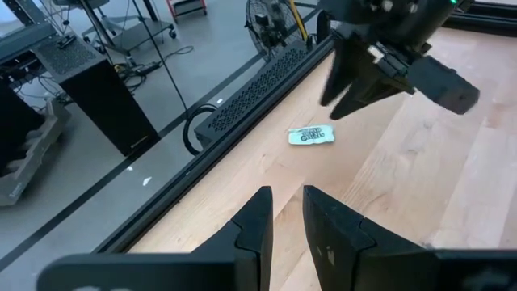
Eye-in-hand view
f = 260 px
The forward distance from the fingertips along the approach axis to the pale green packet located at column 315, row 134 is 0.247 m.
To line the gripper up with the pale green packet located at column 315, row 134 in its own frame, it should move 0.064 m to the right and 0.049 m down.
